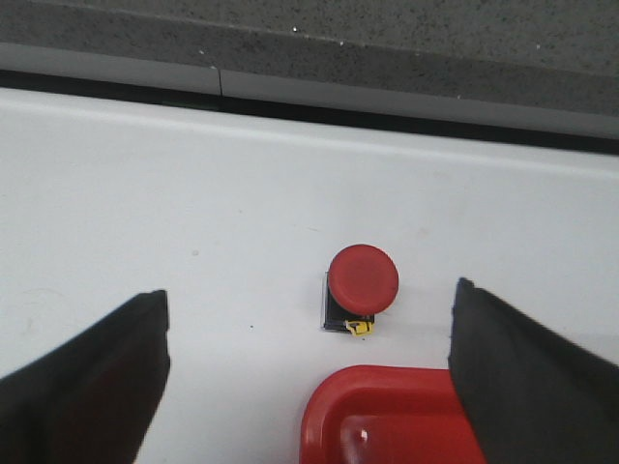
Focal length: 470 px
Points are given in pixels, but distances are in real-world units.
distance from the spot at pixel (437, 229) to the spot at pixel (337, 63) is roughly fourteen centimetres
From the lens, the spot at pixel (437, 229) is about thirty-five centimetres away.
Between the spot at pixel (390, 101) and the spot at pixel (417, 429), the lens is nearest to the spot at pixel (417, 429).
Taking the spot at pixel (444, 361) as the reference, the spot at pixel (498, 199) is farther away by six centimetres.
From the look of it, the spot at pixel (337, 63) is thirty-one centimetres from the camera.
The actual distance between the spot at pixel (444, 361) and the spot at pixel (311, 20) is close to twenty-three centimetres.
The depth of the spot at pixel (311, 20) is thirty centimetres.
